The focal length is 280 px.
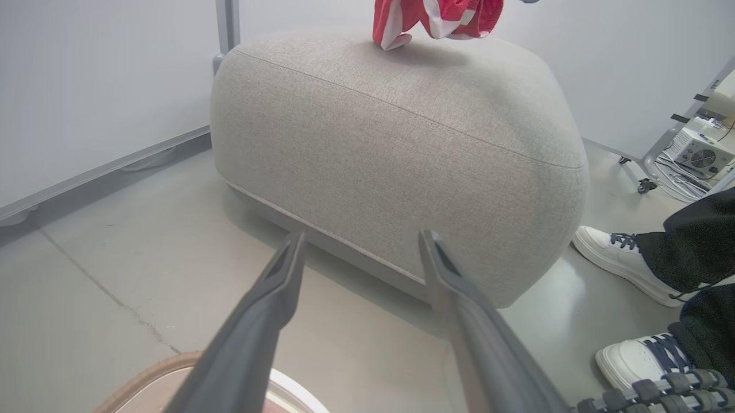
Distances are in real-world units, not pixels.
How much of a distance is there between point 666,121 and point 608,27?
445 millimetres

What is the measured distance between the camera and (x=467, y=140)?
0.30 meters

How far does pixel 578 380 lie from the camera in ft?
1.49

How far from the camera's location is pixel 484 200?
30.5 cm

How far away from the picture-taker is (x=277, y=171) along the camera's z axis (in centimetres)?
42.1

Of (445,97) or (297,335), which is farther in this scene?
(297,335)

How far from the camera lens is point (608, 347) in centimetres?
47.6

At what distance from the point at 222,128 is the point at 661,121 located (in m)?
1.55

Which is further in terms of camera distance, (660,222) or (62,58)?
(660,222)

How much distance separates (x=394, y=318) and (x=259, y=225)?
1.077 feet

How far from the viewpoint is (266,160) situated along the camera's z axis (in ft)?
1.38

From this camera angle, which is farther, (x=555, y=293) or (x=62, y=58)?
(x=555, y=293)

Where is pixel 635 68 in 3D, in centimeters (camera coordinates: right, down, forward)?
(103.3, -49.6, 102.2)

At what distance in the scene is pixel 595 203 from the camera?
0.95m

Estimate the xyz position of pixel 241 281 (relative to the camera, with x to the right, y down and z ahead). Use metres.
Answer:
(-0.213, 0.145, 0.482)

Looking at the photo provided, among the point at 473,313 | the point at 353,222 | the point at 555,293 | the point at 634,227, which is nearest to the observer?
the point at 473,313

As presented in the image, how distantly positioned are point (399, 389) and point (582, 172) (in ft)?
1.21

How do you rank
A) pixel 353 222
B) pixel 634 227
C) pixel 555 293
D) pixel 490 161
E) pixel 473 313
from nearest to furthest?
pixel 473 313, pixel 490 161, pixel 353 222, pixel 555 293, pixel 634 227

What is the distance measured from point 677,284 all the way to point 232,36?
1.16 meters

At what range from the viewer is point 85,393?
0.32m

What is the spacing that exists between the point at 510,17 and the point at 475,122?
1.12 meters

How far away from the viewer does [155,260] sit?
0.48m

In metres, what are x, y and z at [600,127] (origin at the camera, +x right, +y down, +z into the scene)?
(1.007, -0.302, 1.177)
